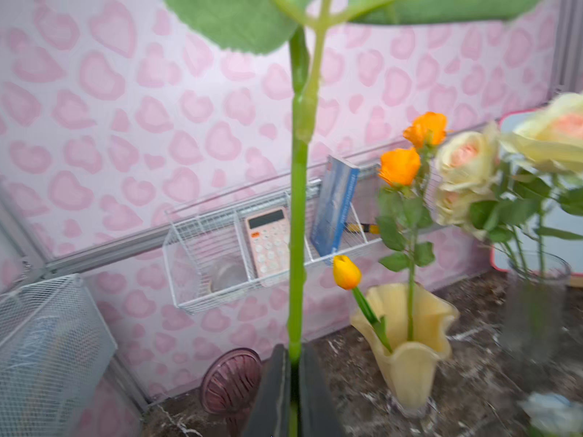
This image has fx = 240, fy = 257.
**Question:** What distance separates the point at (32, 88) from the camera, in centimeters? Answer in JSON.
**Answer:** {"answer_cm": 41}

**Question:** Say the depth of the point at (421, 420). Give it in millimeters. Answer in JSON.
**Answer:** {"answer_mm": 435}

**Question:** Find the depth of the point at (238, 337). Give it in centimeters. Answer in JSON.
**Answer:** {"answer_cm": 65}

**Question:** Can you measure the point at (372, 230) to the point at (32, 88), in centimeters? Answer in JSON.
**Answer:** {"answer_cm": 65}

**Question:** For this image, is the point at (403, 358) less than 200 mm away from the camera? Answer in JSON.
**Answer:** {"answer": false}

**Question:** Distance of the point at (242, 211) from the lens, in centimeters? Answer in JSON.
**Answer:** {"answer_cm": 51}

